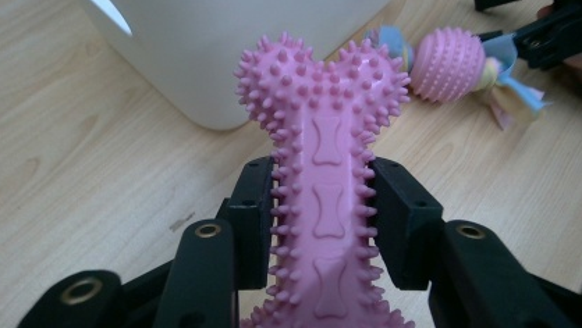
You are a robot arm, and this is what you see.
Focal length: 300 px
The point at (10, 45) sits 25.7 cm from the camera.
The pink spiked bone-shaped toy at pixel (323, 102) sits 9.0 cm from the camera.
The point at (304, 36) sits 20.1 cm from the camera.
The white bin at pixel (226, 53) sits 15.3 cm from the camera.
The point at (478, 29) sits 30.7 cm from the camera.
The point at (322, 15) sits 20.1 cm from the camera.
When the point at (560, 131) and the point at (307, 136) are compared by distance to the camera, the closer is the point at (307, 136).
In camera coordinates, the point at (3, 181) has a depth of 21.4 cm.
